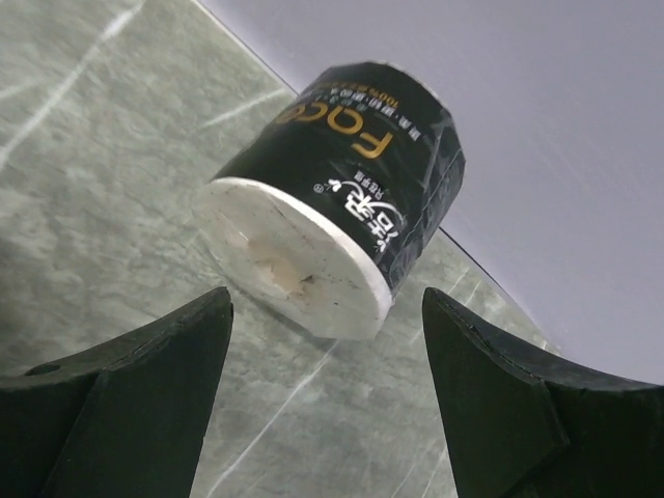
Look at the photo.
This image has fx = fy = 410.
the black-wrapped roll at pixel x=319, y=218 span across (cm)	9
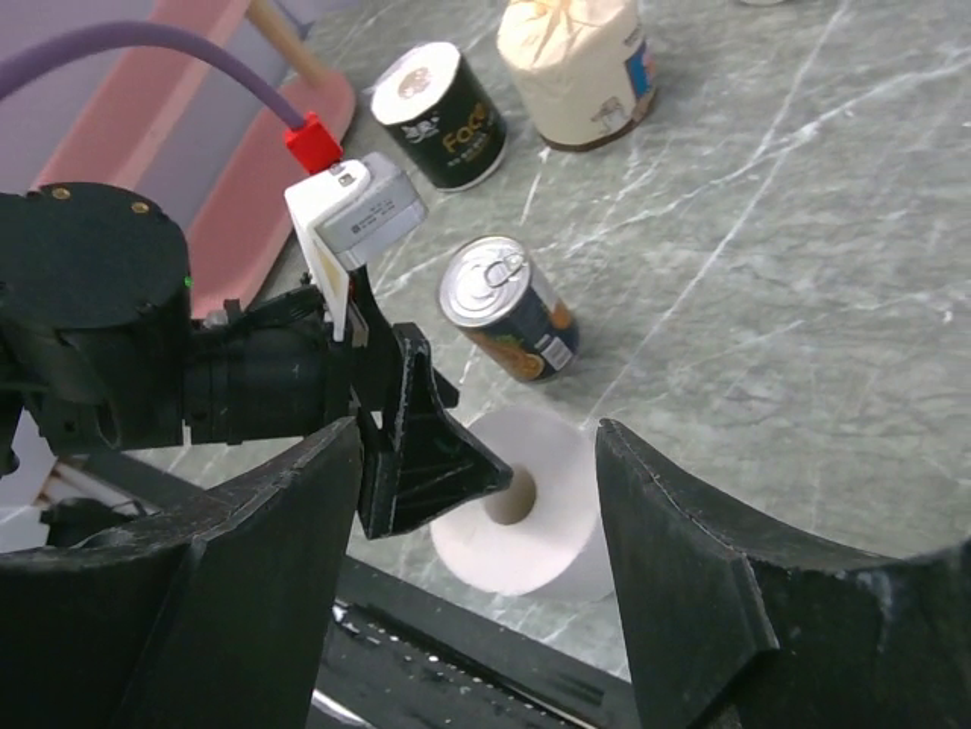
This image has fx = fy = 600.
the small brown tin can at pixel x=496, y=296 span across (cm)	7
